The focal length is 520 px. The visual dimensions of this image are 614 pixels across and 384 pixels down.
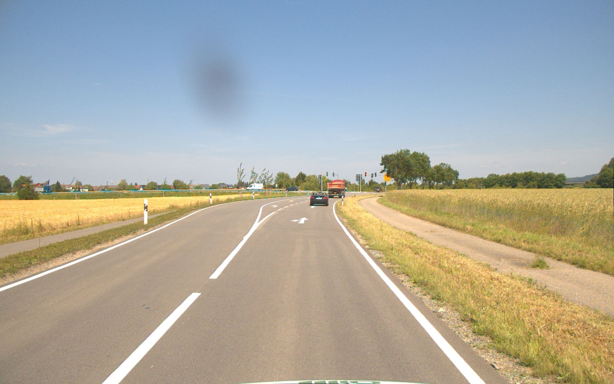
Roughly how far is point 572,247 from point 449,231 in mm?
7302

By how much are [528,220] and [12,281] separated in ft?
58.4

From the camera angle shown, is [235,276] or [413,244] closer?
[235,276]

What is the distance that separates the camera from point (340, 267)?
10093 millimetres

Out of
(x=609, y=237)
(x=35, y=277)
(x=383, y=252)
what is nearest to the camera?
(x=35, y=277)

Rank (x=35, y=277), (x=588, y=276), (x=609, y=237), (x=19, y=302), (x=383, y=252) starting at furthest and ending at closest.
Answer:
(x=609, y=237)
(x=383, y=252)
(x=588, y=276)
(x=35, y=277)
(x=19, y=302)

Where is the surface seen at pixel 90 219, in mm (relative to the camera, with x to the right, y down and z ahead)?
(-15331, 2018, 35682)

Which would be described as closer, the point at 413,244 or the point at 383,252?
the point at 383,252

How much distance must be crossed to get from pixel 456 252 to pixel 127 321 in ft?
31.1

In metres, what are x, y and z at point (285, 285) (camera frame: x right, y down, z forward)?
(-0.43, 1.46, 8.22)

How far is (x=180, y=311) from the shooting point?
21.0ft

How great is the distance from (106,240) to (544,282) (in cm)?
1118

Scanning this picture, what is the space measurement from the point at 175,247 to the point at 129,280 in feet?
16.1

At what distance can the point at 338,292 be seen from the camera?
7.61 meters

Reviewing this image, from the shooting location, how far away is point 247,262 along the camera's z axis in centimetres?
1075

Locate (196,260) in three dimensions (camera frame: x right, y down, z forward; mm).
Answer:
(-2462, 1436, 10964)

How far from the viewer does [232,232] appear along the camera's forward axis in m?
18.0

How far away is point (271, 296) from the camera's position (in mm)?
7292

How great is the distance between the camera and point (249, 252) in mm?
12276

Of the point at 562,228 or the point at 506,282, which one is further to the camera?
the point at 562,228

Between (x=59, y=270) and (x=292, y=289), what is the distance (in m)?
4.50

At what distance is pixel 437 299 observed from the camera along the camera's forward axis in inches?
292

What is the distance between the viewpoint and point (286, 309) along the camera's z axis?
21.7 feet
